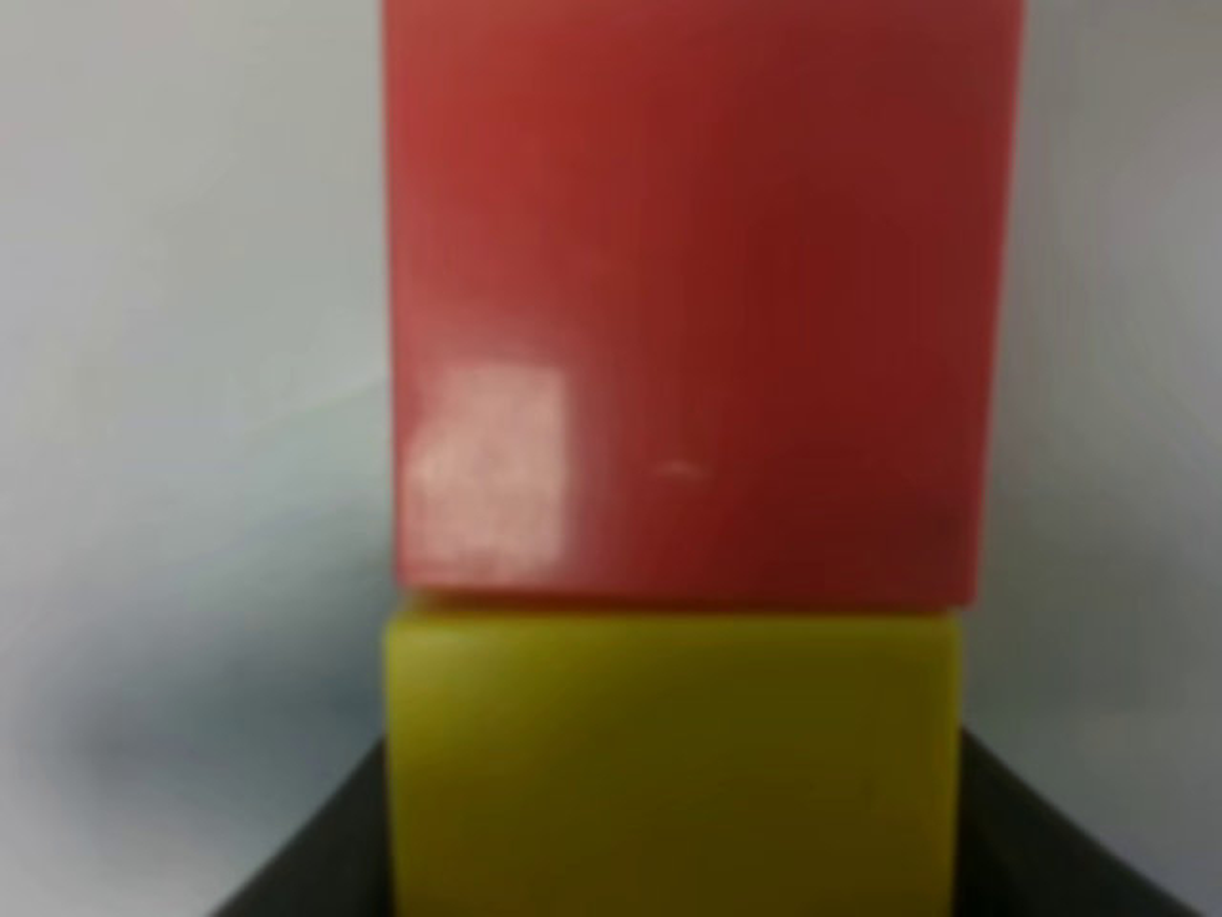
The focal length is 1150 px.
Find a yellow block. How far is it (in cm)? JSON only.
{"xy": [694, 765], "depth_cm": 9.0}
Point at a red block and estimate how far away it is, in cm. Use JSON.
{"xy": [697, 230], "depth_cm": 8.5}
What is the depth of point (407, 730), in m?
0.091
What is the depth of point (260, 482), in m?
0.121
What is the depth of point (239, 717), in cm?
12.5
